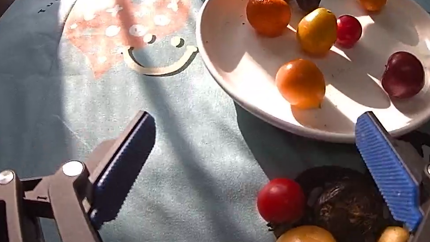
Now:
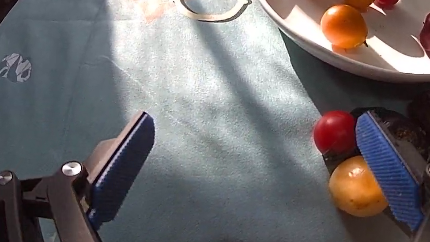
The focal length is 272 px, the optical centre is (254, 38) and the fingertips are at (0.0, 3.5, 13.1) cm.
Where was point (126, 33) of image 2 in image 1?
[76, 90]
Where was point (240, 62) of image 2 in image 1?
[185, 122]
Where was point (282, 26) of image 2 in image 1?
[222, 87]
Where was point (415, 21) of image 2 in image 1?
[378, 60]
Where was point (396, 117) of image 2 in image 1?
[349, 179]
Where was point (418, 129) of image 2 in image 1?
[372, 192]
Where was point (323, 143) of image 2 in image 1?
[266, 213]
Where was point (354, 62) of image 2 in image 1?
[304, 128]
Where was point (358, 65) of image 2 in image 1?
[308, 131]
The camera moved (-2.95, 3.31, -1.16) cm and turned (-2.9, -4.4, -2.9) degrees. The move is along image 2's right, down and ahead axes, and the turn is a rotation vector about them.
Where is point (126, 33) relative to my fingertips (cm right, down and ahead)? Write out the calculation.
Match in image 1: (76, 90)
Lens distortion: too large to triangulate
Depth ~ 22.8 cm
Right of the camera ~ -11.6 cm
Down from the camera ~ -0.4 cm
From the fingertips = (right, down, depth) - fingertips = (-11.6, -0.4, 22.8) - (0.0, 3.5, 13.1) = (-11.6, -3.9, 9.7) cm
If I closed now, would that point be between the fingertips? no
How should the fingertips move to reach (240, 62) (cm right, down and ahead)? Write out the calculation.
Match in image 1: (185, 122)
Lens distortion: too large to triangulate
Depth ~ 21.4 cm
Right of the camera = (x - centre x) * depth / focal length = (240 - 254) * 21.4 / 272 = -1.1 cm
Down from the camera = (y - centre y) * depth / focal length = (62 - 38) * 21.4 / 272 = 1.9 cm
From the fingertips = (right, down, depth) - fingertips = (-1.1, 1.9, 21.4) - (0.0, 3.5, 13.1) = (-1.1, -1.6, 8.3) cm
If I closed now, would that point be between the fingertips? no
